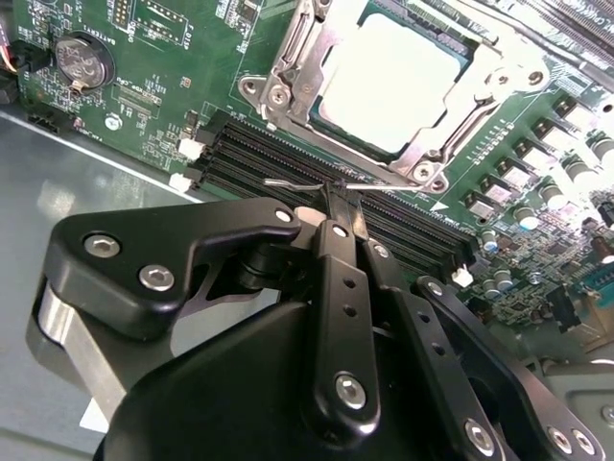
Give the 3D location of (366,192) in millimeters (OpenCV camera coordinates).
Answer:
(29, -17, 181)

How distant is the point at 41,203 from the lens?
0.158 meters

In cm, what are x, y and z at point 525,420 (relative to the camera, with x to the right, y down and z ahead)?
(4.9, 4.3, 8.4)

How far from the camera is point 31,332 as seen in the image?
8.0cm

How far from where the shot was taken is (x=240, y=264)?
0.112m

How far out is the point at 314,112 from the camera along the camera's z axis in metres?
0.154

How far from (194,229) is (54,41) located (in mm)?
125

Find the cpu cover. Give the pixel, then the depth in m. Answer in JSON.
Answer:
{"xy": [289, 53], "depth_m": 0.140}

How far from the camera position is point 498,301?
0.731ft

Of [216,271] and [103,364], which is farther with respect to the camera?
[216,271]

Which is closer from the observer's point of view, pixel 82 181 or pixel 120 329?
pixel 120 329

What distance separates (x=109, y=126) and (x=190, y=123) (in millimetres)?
40

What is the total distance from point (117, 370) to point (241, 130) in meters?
0.122

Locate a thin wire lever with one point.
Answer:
(289, 184)

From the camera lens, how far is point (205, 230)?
0.093m

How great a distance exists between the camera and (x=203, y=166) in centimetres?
16.7

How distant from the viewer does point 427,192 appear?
0.179 m

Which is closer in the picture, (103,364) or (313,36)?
(103,364)

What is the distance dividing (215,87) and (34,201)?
0.089 m
